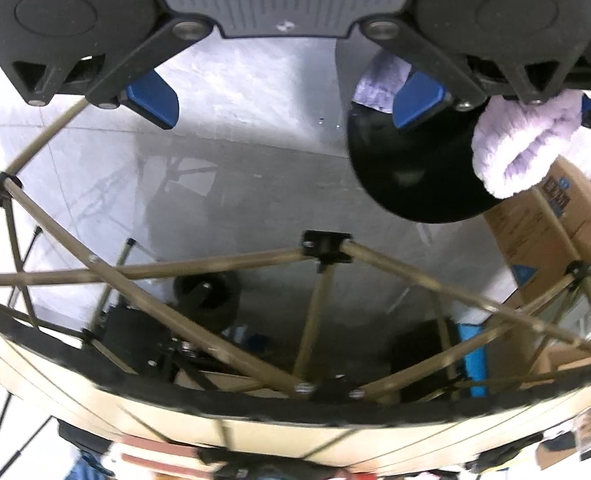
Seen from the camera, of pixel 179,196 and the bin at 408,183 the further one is pixel 179,196.
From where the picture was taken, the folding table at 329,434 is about 0.14 m away.
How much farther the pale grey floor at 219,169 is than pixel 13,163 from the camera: 0.33 m.
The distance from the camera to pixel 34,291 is 1.10 m.
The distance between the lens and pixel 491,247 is 0.75 m.
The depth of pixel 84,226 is 0.77 m.
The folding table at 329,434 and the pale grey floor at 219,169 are 0.57 m apart.
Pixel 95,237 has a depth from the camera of 0.80 m.
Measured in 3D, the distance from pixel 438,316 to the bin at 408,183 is 0.55 m.
